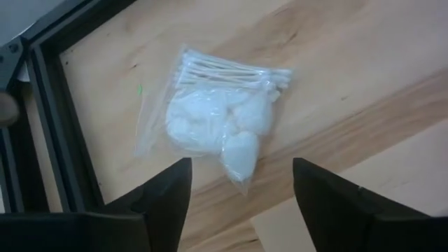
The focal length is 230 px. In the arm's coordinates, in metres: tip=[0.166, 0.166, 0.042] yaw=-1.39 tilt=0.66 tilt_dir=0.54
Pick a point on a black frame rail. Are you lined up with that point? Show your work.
Black frame rail: at (48, 120)
Where the gripper would land if it went straight down: (261, 174)
Gap right in the picture ≈ -0.183 m
Gap up in the picture ≈ 0.049 m
Picture right, in the arm's axes = (cos(yaw), sin(yaw)) = (cos(-1.39), sin(-1.39)) = (0.180, -0.984)
Picture up, in the arm's axes = (-sin(yaw), cos(yaw)) = (0.984, 0.180)
Move = gap right * picture right + gap up * picture up = -0.183 * (0.180, -0.984) + 0.049 * (0.984, 0.180) = (0.015, 0.189) m
New position = tip + move = (0.166, 0.166) + (0.015, 0.189) = (0.181, 0.355) m
Length of the move = sqrt(0.015^2 + 0.189^2) = 0.190 m
Lined up (within 0.02 m)? 0.190 >= 0.02, so no
